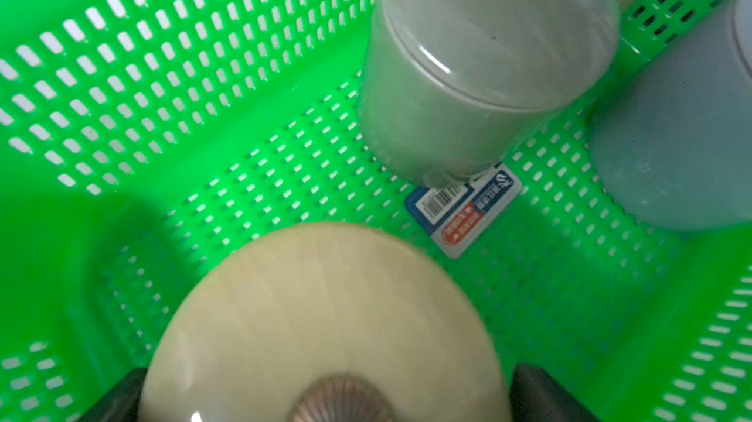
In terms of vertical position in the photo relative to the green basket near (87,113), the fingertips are further down.
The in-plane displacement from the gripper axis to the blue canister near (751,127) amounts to 5.5 inches to the right and 1.5 inches up.
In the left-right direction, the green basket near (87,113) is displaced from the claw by 3.6 inches to the left.
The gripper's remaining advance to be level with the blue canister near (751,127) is 2.5 inches.
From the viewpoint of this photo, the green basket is 5.6 inches away.
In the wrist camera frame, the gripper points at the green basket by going up.
